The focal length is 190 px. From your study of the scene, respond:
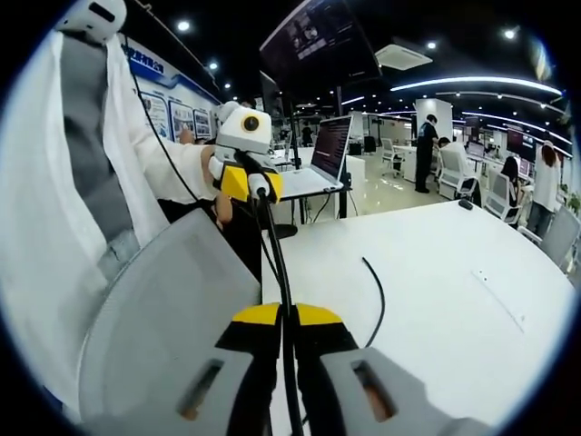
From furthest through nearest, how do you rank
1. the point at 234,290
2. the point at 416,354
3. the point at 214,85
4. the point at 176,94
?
1. the point at 214,85
2. the point at 176,94
3. the point at 234,290
4. the point at 416,354

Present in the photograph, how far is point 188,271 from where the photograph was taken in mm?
269

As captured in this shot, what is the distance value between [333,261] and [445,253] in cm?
37.1

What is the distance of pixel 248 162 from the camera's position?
0.243m

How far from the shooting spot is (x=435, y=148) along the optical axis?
101.10 inches

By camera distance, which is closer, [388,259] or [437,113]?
[388,259]

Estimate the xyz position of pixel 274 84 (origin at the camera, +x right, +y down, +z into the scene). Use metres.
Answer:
(-0.132, -1.109, 1.292)

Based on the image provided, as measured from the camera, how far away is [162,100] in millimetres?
1705

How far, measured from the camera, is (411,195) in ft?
9.377

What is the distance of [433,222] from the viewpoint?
0.628m

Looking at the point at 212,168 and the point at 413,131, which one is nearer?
the point at 212,168

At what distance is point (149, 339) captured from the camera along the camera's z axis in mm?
147

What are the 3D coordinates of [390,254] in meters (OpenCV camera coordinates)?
(0.292, 0.104, 0.497)

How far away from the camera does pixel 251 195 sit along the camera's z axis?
0.180 metres

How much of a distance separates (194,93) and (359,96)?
14.742 feet

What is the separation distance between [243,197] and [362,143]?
19.854ft

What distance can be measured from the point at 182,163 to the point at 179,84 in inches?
122.28
